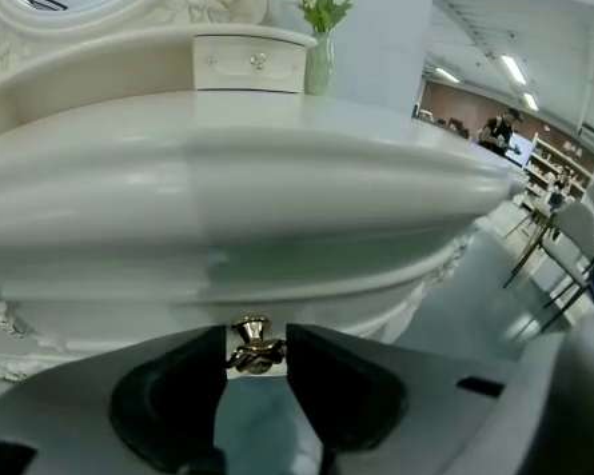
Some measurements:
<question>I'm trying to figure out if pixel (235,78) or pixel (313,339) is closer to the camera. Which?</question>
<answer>Pixel (313,339)</answer>
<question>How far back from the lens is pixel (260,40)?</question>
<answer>19.7 centimeters</answer>
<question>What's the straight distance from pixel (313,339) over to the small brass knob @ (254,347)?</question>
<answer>3.2 centimeters</answer>
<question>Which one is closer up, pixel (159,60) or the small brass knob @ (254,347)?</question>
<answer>The small brass knob @ (254,347)</answer>
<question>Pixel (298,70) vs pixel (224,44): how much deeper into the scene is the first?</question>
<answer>6.9 centimeters</answer>
